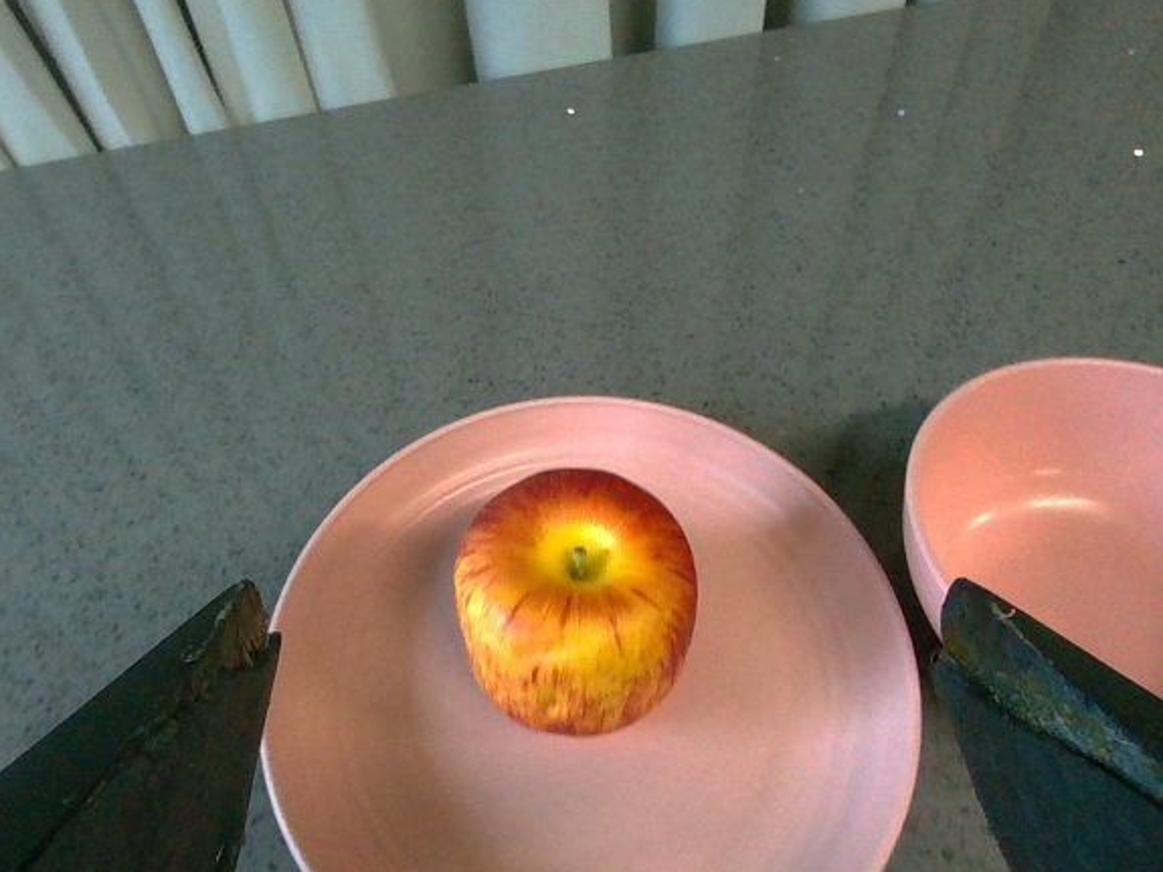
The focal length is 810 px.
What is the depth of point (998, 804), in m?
0.09
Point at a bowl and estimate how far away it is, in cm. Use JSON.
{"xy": [1054, 514], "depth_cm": 27.9}
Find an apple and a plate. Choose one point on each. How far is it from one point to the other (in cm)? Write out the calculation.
Apple: at (577, 595), depth ~ 20.6 cm
Plate: at (761, 775), depth ~ 23.4 cm
Difference in the image plane ~ 8.1 cm
Depth difference = 23.4 - 20.6 = 2.8 cm
Distance = sqrt(difference in the image plane**2 + depth difference**2) = sqrt(8.1**2 + 2.8**2) = 8.6 cm
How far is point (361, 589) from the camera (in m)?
0.28
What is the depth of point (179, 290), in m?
0.42
